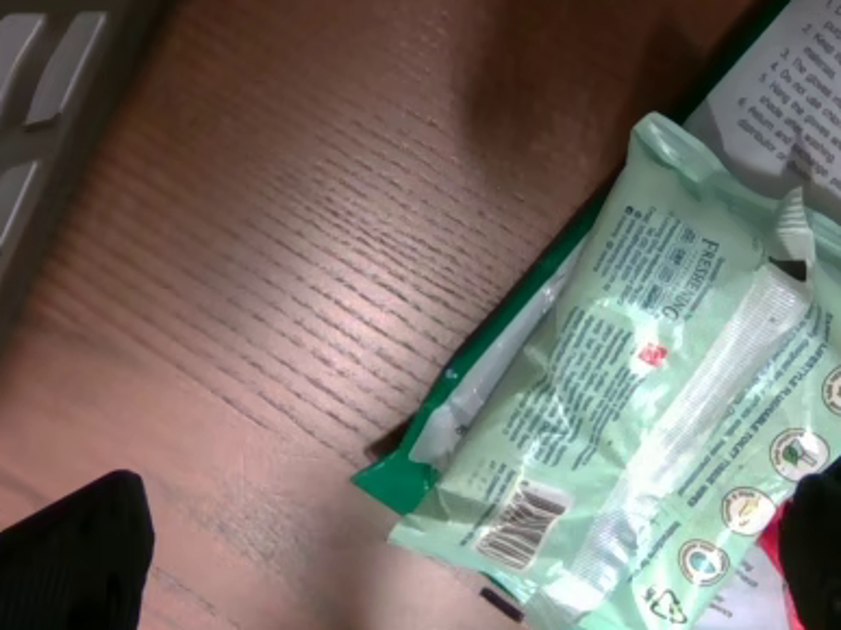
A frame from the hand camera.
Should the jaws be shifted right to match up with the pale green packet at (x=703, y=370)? Yep.
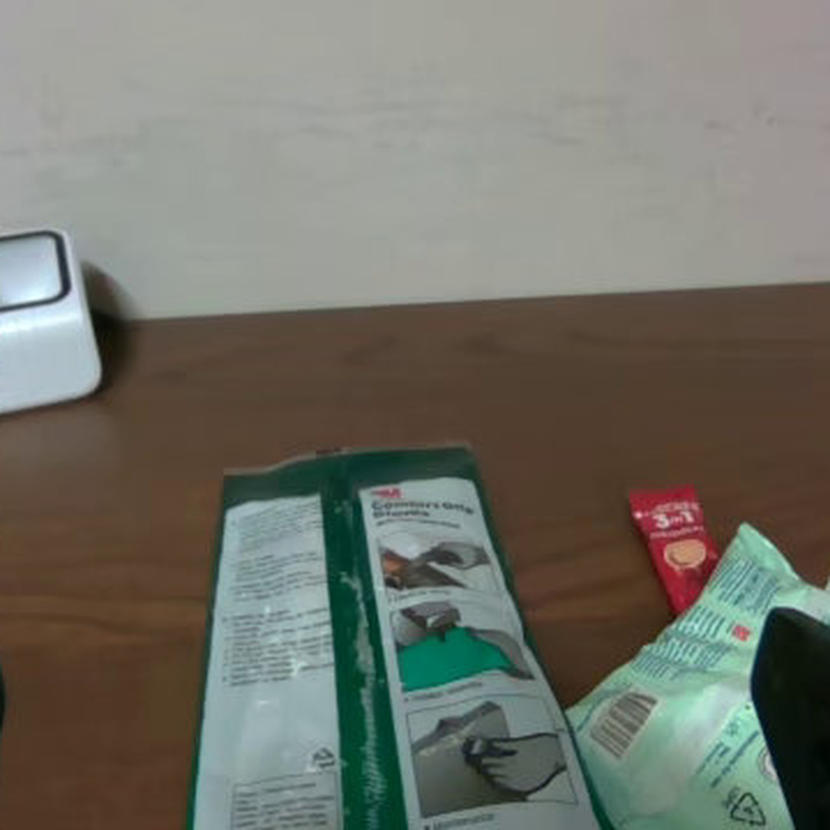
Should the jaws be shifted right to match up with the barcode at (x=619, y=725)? Yep.
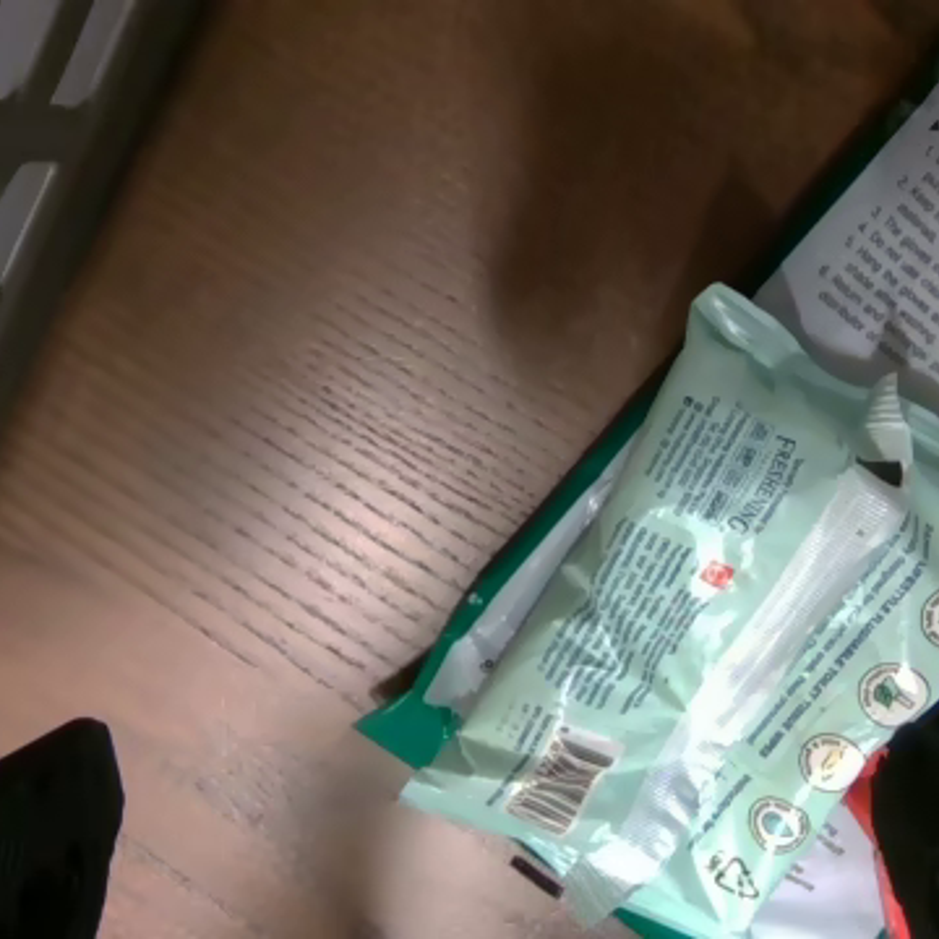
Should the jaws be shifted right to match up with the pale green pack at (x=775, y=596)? Yep.
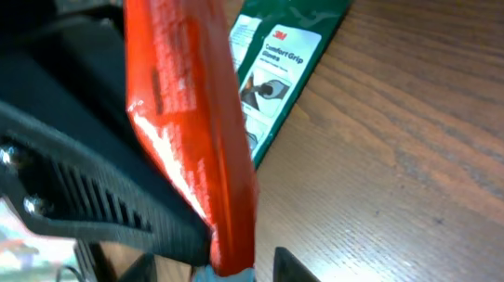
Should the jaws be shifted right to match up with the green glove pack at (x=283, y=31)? Yep.
